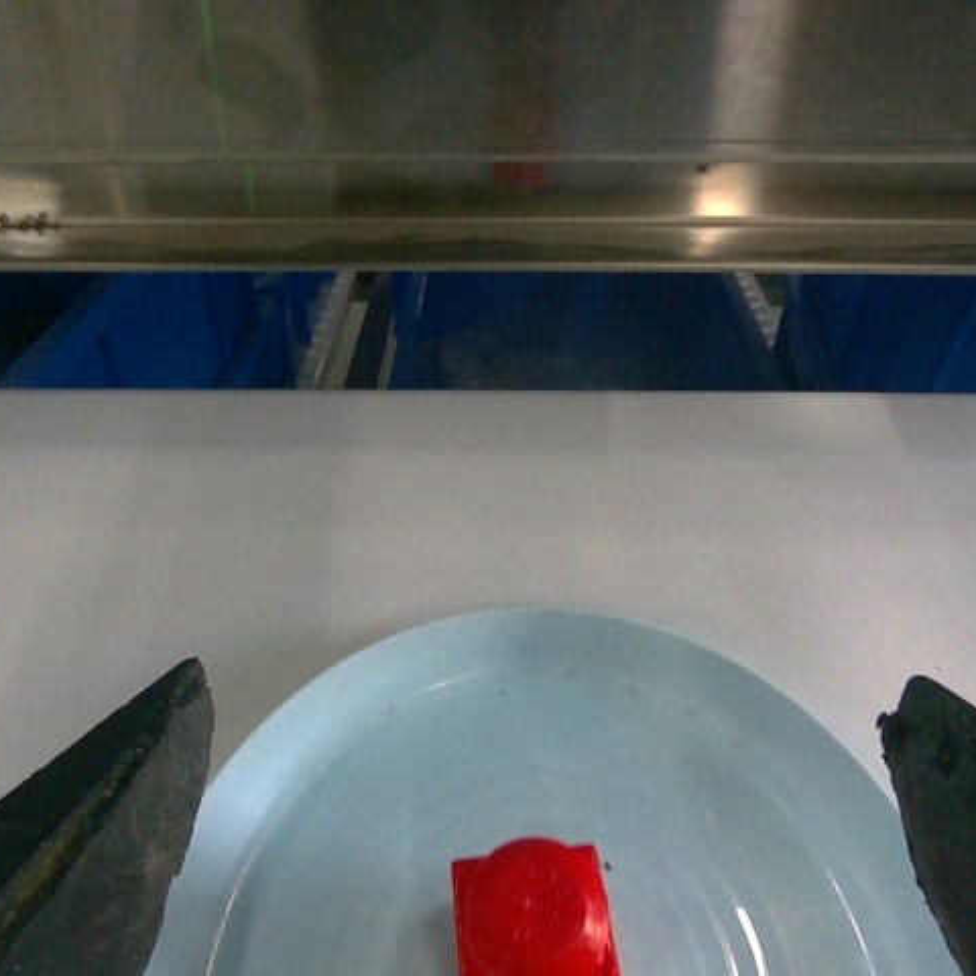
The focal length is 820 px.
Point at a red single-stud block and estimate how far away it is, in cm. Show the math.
Pixel: (537, 922)
Edge pixels: (454, 906), (611, 906)
Size in pixels = 611 - 454 = 157 px
Actual size ≈ 2.8 cm
Distance from the camera = focal length × actual size / size in pixels = 820 × 2.8 / 157 = 14.6 cm
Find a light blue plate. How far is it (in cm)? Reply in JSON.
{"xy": [482, 735], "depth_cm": 22.3}
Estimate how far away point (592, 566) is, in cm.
26.4
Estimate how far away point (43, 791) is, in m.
0.076
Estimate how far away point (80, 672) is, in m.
0.245
